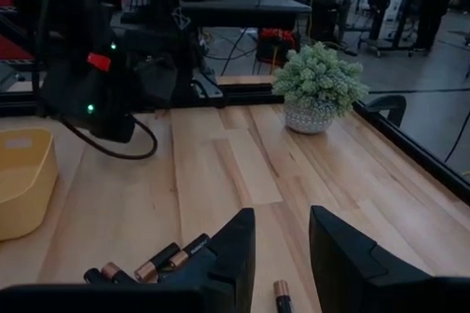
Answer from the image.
- the black-and-copper battery near (145, 274) depth: 0.290 meters
- Image vertical correction to aim the jaws at the Duracell battery near (183, 252): down
- in-plane offset from the tool axis to the black-and-copper battery near (145, 274): left by 0.108 meters and down by 0.141 meters
- fingertip distance (the yellow tray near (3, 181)): 0.433 meters
- the Duracell battery near (183, 252) along-axis offset from the jaw tips: 0.166 meters
